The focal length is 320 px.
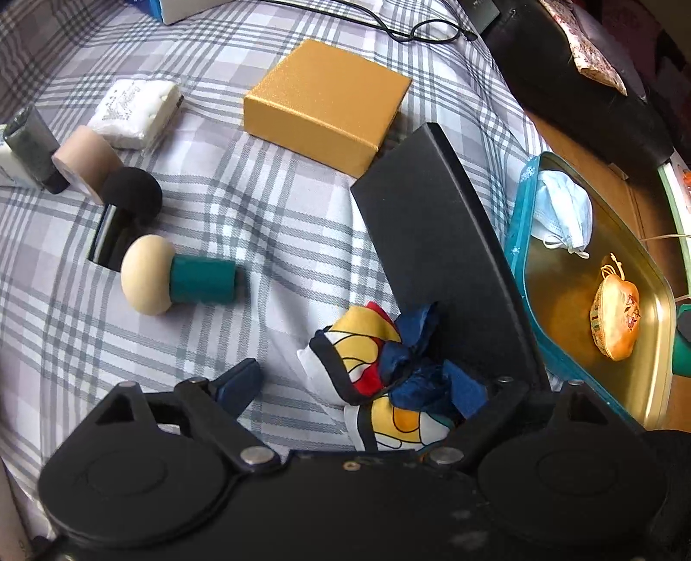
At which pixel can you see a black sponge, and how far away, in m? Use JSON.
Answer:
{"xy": [129, 193], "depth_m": 0.135}

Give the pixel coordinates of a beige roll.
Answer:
(82,160)

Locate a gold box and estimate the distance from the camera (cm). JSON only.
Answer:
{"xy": [323, 95], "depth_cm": 17.1}

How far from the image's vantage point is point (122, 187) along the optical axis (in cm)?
13.3

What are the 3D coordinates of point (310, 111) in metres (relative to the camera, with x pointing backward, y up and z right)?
(-0.165, 0.100, -0.025)

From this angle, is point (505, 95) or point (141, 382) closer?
point (141, 382)

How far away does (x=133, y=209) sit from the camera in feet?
0.451

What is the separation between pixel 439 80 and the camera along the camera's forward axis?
0.846 ft

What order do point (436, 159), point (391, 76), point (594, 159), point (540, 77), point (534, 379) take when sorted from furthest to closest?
point (594, 159)
point (540, 77)
point (391, 76)
point (436, 159)
point (534, 379)

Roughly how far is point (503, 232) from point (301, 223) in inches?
6.31

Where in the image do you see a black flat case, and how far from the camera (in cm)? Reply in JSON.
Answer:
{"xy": [432, 241], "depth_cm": 15.0}

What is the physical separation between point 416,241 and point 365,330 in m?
0.053

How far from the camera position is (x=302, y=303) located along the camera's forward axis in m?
0.167

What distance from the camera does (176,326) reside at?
0.150 meters

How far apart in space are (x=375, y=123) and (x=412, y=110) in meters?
0.086

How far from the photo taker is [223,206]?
0.164 metres

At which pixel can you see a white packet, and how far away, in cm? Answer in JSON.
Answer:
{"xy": [134, 108], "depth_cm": 14.6}

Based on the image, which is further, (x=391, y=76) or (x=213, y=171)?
(x=391, y=76)

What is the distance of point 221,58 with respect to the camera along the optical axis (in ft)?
0.676

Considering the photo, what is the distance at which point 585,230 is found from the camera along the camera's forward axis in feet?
0.762

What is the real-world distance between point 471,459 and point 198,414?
2.67 inches

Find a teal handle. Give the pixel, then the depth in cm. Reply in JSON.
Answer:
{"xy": [172, 280], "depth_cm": 13.2}

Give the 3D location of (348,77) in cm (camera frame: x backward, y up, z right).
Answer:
(-18.0, 13.5, -0.4)
